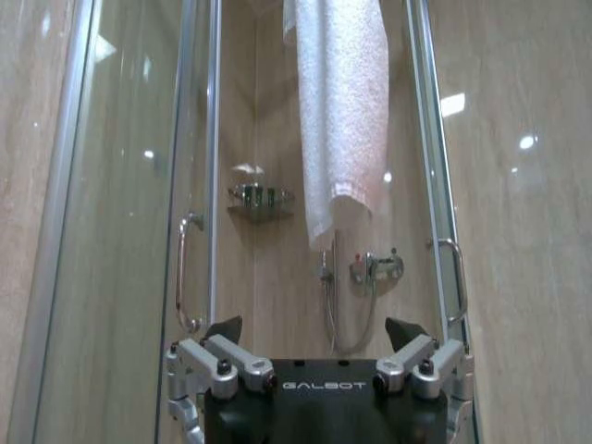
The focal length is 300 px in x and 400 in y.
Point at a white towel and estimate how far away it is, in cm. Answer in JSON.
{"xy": [339, 32], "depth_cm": 41.9}
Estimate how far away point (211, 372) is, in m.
0.123
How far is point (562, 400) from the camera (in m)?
0.837
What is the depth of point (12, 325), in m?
0.622
